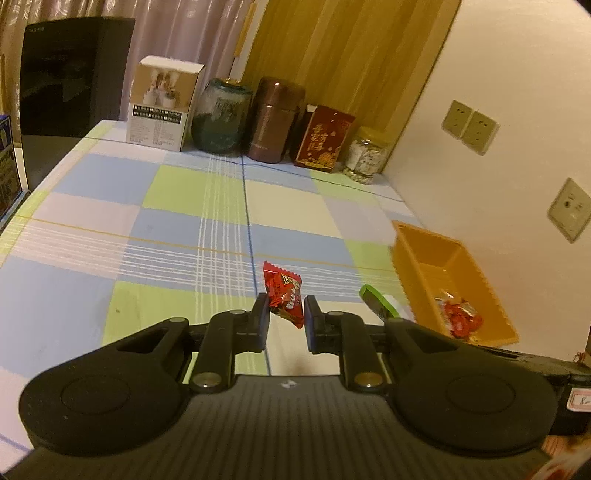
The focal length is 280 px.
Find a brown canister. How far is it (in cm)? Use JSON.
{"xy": [276, 105], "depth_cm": 56.4}
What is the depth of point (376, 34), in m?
0.554
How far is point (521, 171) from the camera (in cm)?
40.1
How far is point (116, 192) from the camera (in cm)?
38.7
